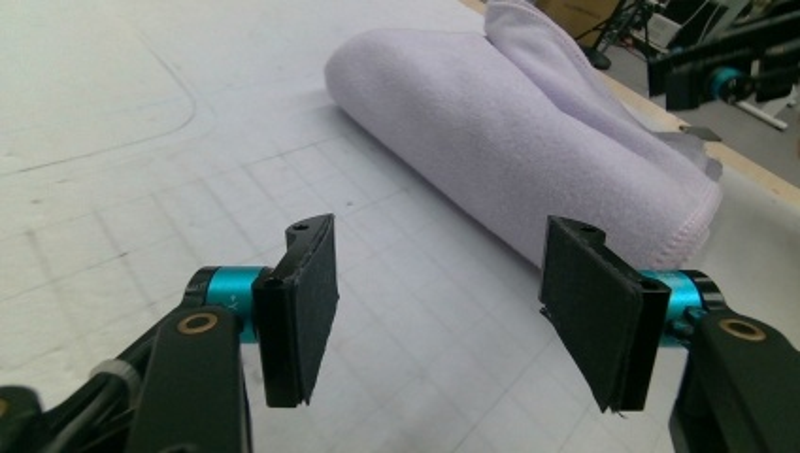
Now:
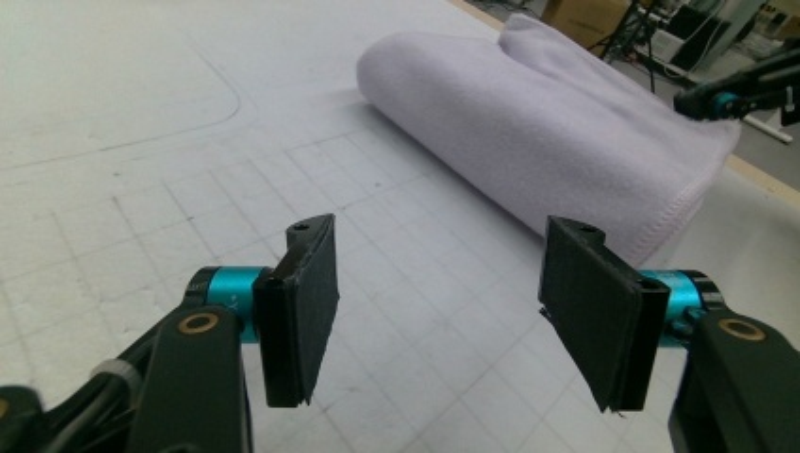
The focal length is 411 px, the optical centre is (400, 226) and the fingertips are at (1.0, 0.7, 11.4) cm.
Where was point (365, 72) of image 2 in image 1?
[333, 77]
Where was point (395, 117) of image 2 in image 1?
[368, 126]
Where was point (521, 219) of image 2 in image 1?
[510, 244]
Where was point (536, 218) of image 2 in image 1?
[527, 241]
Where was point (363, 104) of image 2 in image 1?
[336, 108]
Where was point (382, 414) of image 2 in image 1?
out of view
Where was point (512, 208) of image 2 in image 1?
[499, 230]
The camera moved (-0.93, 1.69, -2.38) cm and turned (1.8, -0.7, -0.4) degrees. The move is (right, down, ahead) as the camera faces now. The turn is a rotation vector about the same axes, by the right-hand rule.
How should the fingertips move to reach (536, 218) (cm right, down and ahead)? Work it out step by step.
Same point in image 1: (527, 241)
Lens distortion: small
With the camera's turn undone = (527, 241) rotated by (-1.8, 0.7, 0.4) degrees = (533, 255)
Parallax in y = 255 - 218 = 37 px
Pixels from centre = 255 - 226 = 29 px
Depth = (focal length * move down - pixels from centre * move ahead) / parallax = (411 * 1.69 - 29 * (-2.38)) / 37 = (694.59 - (-69.02)) / 37 = 763.61 / 37 = 20.6 cm
Right of the camera = (x - centre x) * depth / focal length = (536 - 400) * 20.6 / 411 = 6.8 cm
Down from the camera = (y - centre y) * depth / focal length = (218 - 226) * 20.6 / 411 = -0.4 cm
Offset = (right, down, depth) - fingertips = (6.8, -0.4, 20.6) - (1.0, 0.7, 11.4) = (5.8, -1.1, 9.2) cm
Between the fingers? no
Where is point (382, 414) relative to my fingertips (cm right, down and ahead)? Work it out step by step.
Same point in image 1: out of view, so can't triangulate
Depth by eye: about 13.1 cm
Right of the camera = (x - centre x) * depth / focal length = (382 - 400) * 13.1 / 411 = -0.6 cm
Down from the camera = (y - centre y) * depth / focal length = (414 - 226) * 13.1 / 411 = 6.0 cm
Offset = (right, down, depth) - fingertips = (-0.6, 6.0, 13.1) - (1.0, 0.7, 11.4) = (-1.6, 5.3, 1.7) cm
Between the fingers? no
